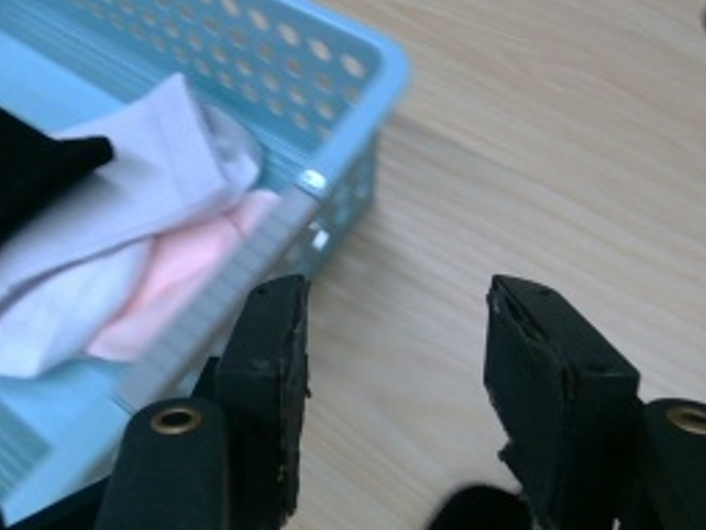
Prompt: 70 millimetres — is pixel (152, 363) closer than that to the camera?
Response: no

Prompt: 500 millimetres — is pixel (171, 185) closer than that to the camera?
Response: yes

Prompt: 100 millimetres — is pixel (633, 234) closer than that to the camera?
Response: no

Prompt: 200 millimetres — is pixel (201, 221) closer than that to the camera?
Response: no

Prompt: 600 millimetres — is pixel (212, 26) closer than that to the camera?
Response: yes

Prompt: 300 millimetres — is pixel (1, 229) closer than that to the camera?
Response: yes

